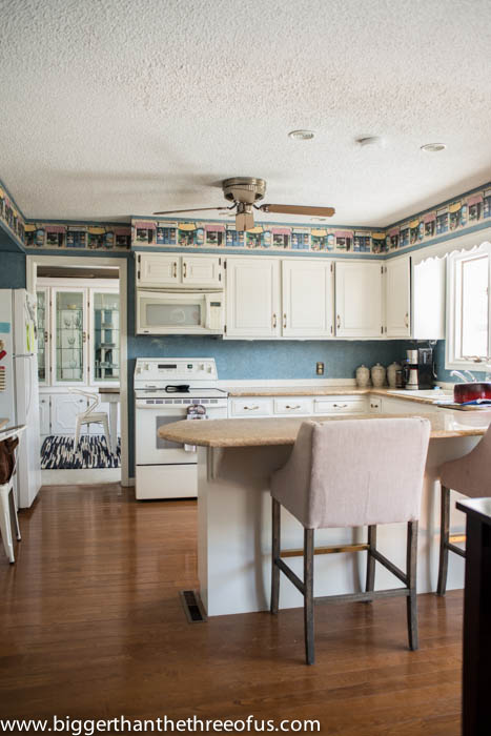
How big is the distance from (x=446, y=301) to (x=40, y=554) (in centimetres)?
365

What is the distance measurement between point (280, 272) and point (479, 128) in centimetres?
238

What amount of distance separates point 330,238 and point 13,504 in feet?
11.6

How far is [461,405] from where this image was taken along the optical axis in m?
3.60

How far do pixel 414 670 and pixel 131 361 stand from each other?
370 cm

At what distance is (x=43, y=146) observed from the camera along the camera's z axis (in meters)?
3.27

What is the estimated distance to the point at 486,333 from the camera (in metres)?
4.41

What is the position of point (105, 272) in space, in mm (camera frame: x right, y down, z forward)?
(-1900, -1293, 7703)

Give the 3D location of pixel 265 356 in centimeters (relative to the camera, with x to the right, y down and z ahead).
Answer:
(19, -11, 547)

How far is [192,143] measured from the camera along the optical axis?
3.23 metres

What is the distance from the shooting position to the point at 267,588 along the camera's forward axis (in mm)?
2654

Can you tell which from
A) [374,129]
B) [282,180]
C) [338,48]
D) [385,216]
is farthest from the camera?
[385,216]

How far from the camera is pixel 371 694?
200cm

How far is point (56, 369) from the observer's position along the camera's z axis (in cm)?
774

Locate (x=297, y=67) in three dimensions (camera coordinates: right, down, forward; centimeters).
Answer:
(22, -126, 238)

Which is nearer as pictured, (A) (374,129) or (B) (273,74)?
(B) (273,74)

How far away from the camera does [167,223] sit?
4996 mm

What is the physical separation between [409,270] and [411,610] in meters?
3.26

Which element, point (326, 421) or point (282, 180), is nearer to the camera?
point (326, 421)

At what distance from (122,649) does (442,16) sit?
2.69m

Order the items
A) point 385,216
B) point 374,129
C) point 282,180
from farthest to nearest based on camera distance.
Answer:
point 385,216 > point 282,180 > point 374,129

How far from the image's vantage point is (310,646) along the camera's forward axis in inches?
86.5

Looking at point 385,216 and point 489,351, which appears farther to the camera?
point 385,216
